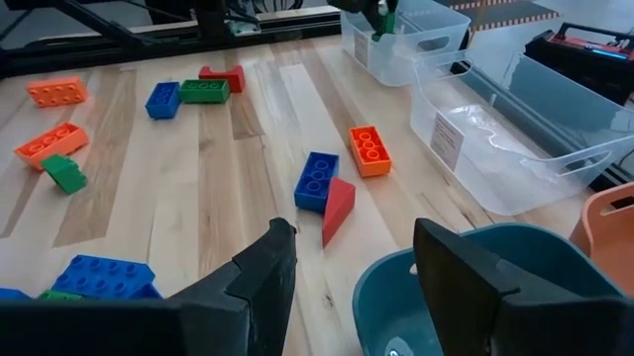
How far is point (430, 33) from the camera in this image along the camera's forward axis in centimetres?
45.0

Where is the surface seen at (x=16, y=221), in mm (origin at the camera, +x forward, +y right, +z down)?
(321, -308, 40)

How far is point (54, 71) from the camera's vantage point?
557mm

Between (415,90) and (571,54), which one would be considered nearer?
(415,90)

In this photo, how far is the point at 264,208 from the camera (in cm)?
32.7

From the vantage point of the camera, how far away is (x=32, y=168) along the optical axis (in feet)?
1.235

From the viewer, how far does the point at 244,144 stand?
0.400m

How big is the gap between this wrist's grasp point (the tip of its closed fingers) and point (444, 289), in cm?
3.4

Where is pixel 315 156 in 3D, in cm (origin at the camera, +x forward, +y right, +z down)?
(35.0, -0.8, -2.7)

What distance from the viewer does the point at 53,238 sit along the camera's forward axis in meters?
0.305

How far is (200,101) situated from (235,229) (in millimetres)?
245

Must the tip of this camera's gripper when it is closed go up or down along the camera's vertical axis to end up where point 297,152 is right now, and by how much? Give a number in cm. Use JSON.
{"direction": "up", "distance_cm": 5.3}

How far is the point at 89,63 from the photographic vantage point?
565 millimetres

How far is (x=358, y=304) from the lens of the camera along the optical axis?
0.175 meters

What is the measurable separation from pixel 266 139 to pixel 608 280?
34.2cm

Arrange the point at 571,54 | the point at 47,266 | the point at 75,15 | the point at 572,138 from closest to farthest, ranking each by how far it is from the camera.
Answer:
the point at 47,266, the point at 572,138, the point at 75,15, the point at 571,54

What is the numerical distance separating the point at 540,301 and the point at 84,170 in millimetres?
447

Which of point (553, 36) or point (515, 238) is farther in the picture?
point (553, 36)

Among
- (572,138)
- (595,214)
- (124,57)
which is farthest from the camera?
(124,57)

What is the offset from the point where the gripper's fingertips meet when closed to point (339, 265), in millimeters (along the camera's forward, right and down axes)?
(171, 3, 54)

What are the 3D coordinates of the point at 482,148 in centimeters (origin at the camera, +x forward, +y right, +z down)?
(29.5, 14.6, -3.0)

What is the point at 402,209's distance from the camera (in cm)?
32.3

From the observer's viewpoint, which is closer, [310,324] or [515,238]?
[515,238]

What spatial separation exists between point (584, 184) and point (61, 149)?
1.883 ft

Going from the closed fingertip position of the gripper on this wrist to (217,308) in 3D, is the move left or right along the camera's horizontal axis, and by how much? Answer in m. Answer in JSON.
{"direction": "left", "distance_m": 0.028}

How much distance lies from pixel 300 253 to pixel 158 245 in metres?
0.132

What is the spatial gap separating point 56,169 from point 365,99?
379 mm
